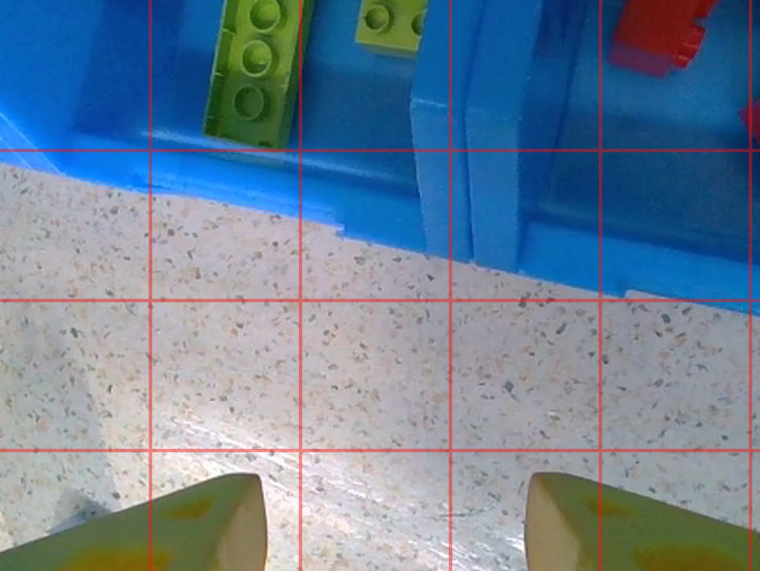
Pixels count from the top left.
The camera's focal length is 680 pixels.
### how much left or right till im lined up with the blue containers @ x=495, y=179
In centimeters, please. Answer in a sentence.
The left-right offset of the blue containers @ x=495, y=179 with respect to the end effector is 2.2 cm to the right.

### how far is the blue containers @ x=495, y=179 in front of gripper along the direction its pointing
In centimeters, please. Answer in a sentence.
The fingertips would come level with the blue containers @ x=495, y=179 after a forward move of 7.2 cm.

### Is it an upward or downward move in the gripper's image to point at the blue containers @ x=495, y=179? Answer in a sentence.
To point right at the blue containers @ x=495, y=179, the image-frame shift for the gripper is up.

